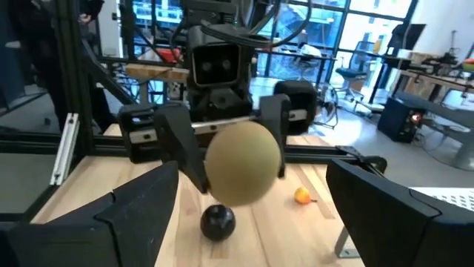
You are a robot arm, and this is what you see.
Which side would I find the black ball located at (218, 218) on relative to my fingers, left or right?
left
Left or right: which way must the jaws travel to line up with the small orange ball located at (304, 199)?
right
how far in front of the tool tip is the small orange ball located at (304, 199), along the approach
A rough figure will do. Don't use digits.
thirty-two centimetres
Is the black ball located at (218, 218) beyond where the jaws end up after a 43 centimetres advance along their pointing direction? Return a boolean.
false
